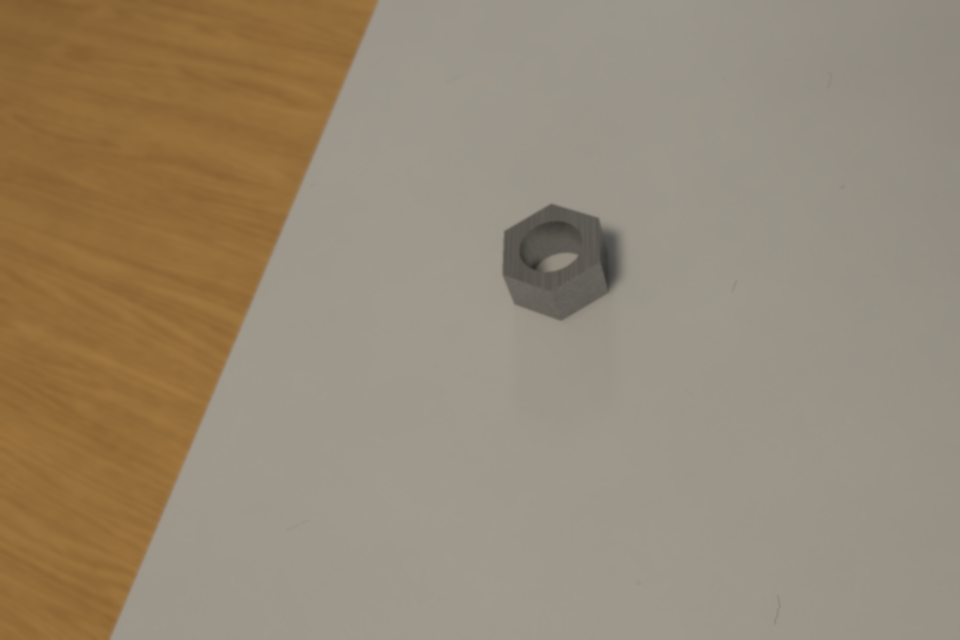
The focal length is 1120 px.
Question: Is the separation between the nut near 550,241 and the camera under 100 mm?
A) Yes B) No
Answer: B

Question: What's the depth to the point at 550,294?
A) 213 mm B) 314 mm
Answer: A

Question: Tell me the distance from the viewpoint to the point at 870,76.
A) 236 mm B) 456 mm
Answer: A

